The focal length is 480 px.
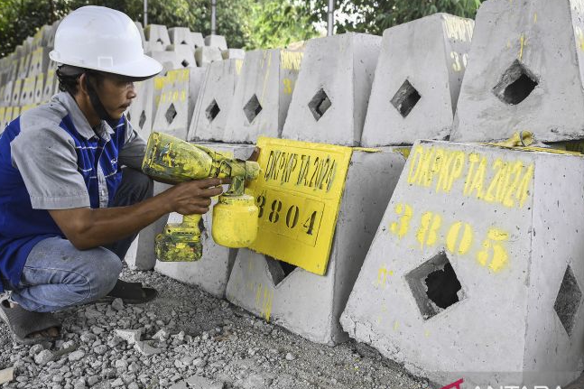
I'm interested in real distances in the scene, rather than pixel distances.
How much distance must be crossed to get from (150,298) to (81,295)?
0.59 meters

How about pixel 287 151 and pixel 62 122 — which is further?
pixel 287 151

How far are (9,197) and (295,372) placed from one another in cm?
138

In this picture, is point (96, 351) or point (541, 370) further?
point (96, 351)

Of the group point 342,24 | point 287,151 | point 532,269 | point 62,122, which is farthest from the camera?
point 342,24

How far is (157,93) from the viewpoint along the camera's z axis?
13.2 ft

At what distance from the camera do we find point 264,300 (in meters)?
2.40

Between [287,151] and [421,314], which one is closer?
[421,314]

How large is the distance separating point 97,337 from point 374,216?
4.50 ft

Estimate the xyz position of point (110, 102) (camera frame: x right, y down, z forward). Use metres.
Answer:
(-0.77, -0.39, 2.05)

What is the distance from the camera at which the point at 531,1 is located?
6.75 ft

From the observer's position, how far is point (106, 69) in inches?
77.7

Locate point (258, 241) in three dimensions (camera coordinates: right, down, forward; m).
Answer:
(-0.17, 0.23, 2.40)

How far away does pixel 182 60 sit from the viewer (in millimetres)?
6593

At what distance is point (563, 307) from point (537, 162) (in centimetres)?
62

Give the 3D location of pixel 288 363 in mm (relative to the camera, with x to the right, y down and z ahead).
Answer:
(-15, 695, 1986)

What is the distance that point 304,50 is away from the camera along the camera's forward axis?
289cm

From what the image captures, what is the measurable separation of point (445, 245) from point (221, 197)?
938mm

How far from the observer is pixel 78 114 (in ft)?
6.63

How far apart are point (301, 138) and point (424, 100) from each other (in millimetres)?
747

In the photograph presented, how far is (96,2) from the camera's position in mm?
15279

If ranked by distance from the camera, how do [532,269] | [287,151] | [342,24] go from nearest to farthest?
1. [532,269]
2. [287,151]
3. [342,24]

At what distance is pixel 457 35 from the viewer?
2.38 m
